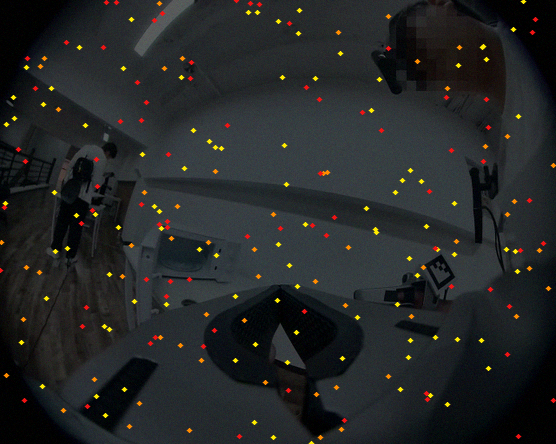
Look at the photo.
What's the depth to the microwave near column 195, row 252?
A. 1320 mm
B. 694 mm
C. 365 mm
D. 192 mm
B.

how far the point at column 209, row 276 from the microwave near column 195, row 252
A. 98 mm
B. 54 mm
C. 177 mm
C.

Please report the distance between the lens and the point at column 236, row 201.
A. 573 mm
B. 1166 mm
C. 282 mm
B.

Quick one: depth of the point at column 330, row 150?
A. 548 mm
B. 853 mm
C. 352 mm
B.

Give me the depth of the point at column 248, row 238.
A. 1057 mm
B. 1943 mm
A.

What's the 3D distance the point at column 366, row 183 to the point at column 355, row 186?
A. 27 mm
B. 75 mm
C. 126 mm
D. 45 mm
B.

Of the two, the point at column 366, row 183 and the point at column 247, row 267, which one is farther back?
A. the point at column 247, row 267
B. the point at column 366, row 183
A.

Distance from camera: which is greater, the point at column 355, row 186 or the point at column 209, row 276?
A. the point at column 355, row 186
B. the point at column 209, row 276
A.

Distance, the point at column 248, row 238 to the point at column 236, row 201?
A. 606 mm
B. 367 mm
B.

